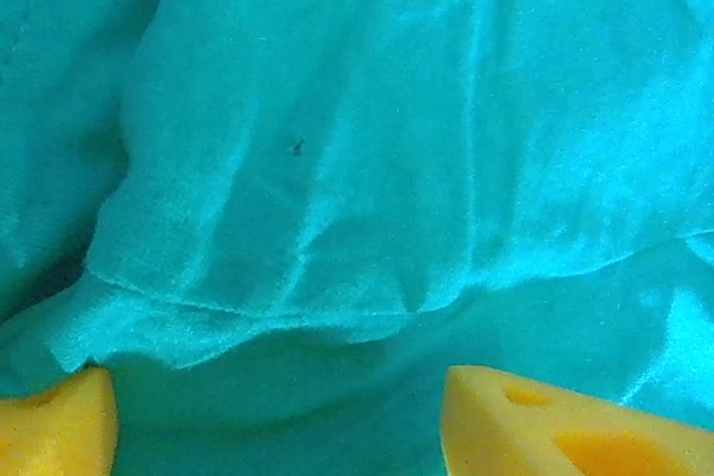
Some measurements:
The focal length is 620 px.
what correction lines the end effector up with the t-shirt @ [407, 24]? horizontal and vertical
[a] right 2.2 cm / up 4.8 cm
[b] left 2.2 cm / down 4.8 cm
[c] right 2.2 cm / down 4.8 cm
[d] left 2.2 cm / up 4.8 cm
[a]

